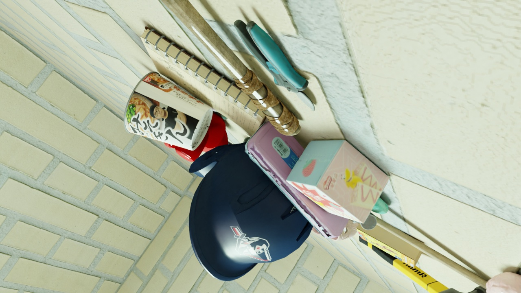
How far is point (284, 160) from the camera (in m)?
0.85
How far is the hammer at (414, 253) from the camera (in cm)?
67.6
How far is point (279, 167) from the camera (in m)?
0.58
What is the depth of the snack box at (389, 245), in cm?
79.7
